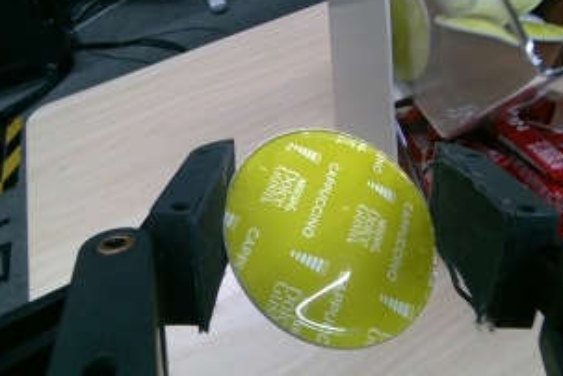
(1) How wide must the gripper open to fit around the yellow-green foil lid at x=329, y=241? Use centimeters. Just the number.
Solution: 4.8
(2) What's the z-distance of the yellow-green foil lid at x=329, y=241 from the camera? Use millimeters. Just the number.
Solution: 89
